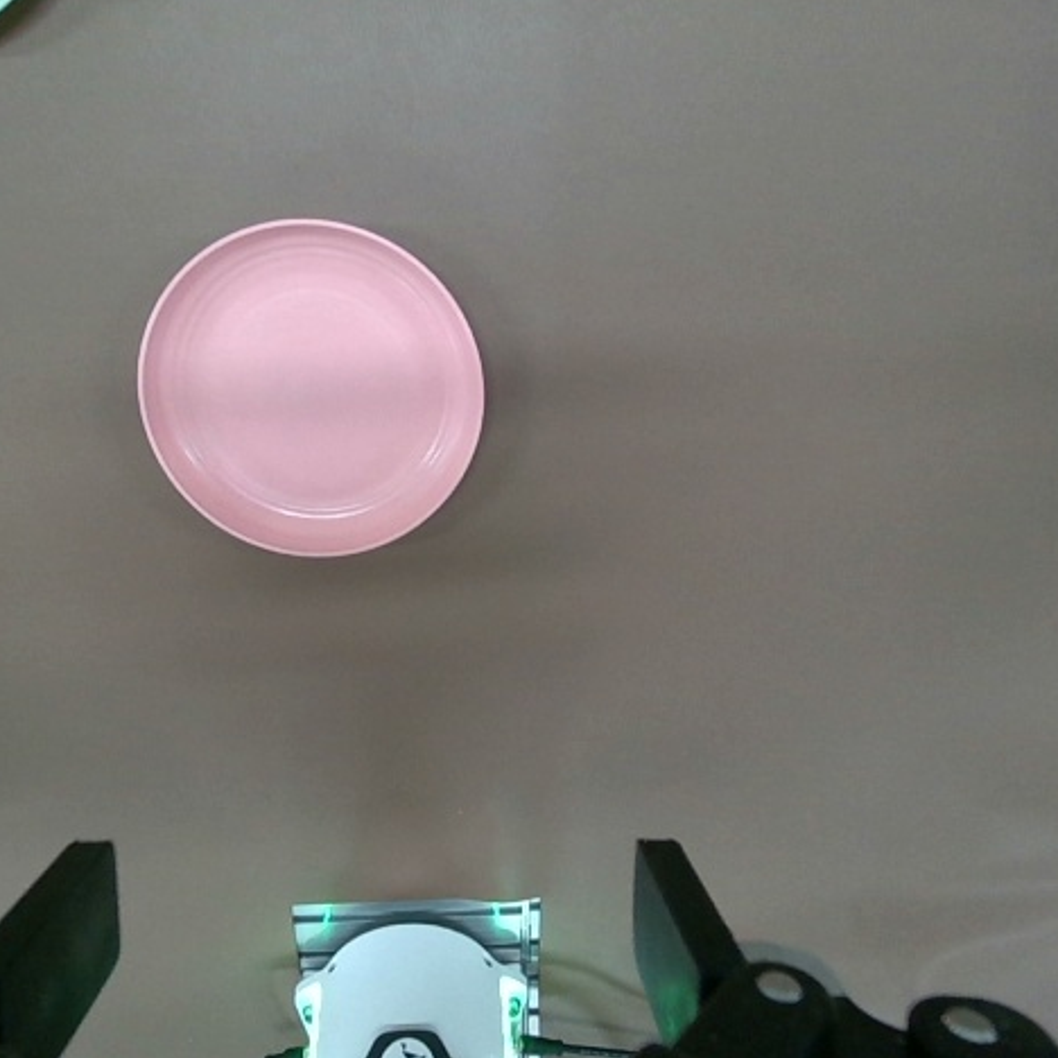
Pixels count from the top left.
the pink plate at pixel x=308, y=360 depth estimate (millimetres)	519
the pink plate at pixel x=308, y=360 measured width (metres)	0.198
